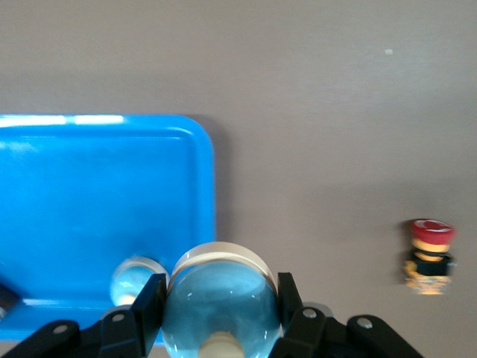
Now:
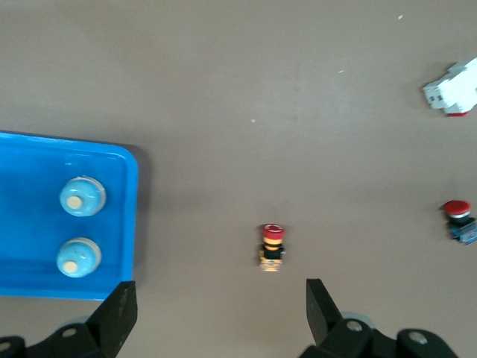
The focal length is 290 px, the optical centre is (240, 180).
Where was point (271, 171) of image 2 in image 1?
[421, 133]
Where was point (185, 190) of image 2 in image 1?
[285, 176]
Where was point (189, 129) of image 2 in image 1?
[285, 78]
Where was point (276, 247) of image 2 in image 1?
[439, 257]
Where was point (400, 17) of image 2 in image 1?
out of view
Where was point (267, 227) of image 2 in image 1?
[419, 223]
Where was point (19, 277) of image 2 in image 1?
[67, 314]
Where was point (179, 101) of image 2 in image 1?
[267, 33]
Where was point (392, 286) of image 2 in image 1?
out of view
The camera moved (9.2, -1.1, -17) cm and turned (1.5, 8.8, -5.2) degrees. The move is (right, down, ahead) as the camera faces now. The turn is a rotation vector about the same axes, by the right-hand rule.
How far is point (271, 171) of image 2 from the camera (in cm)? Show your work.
Match in image 1: (421, 133)
Lens distortion: small
Corrected for the turn = (421, 133) rotated by (-1.5, -8.8, 5.2) degrees = (367, 157)
Shift in x = 367 - 271 = 96 px
Pixels from centre = 367 - 240 = 127 px
Depth = (focal length × move right - pixels from centre × move ahead) / shift = (290 × 9.2 - 127 × (-17)) / 96 = (2668 - (-2159)) / 96 = 4827 / 96 = 50.3 cm
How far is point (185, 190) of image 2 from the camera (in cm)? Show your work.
Match in image 1: (285, 176)
Lens distortion: small
Corrected for the turn = (285, 176) rotated by (-1.5, -8.8, 5.2) degrees = (240, 186)
Shift in x = 240 - 185 = 55 px
Pixels from centre = 240 - 240 = 0 px
Depth = (focal length × move right - pixels from centre × move ahead) / shift = (290 × 9.2 - 0 × (-17)) / 55 = (2668 - 0) / 55 = 2668 / 55 = 48.5 cm
